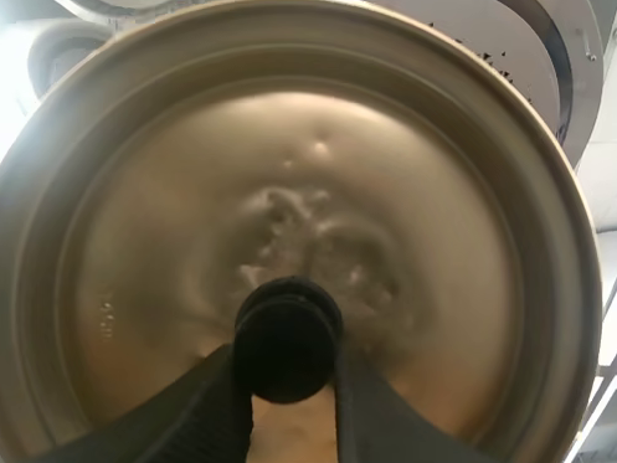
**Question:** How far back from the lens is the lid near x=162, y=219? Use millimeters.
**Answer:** ~151 millimeters

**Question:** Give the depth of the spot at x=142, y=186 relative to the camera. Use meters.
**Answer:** ~0.151 meters

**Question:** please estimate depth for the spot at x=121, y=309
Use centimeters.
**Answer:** ~15.3 centimeters

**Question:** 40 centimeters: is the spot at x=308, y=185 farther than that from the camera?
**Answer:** Nope

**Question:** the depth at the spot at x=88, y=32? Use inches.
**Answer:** ~49.8 inches

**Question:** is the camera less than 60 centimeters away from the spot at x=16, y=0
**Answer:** Nope

